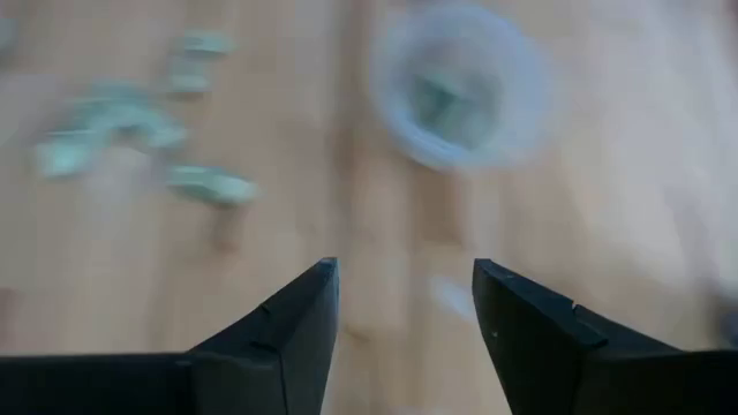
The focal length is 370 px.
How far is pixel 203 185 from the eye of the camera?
0.732 ft

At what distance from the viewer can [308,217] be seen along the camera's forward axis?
231mm

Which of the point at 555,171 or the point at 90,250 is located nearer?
the point at 90,250

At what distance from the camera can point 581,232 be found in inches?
10.44

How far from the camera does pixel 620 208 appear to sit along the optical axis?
0.28 m

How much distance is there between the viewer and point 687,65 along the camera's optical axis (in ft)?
1.12

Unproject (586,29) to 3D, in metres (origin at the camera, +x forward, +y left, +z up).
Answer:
(0.329, -0.190, 0.160)

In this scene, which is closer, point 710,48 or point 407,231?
point 407,231

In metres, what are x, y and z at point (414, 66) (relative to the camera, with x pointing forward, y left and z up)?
(0.262, -0.029, 0.100)

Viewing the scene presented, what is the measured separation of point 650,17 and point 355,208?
1.135ft

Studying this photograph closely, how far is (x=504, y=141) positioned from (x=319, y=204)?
134mm

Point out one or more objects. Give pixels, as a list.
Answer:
- clear cup [462,85]

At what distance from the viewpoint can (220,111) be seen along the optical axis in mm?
240

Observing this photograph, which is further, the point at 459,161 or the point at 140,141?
the point at 459,161

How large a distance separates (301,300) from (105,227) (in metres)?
0.18

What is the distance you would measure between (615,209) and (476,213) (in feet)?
0.37

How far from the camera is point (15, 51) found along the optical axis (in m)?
0.23

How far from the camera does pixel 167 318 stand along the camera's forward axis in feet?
0.65
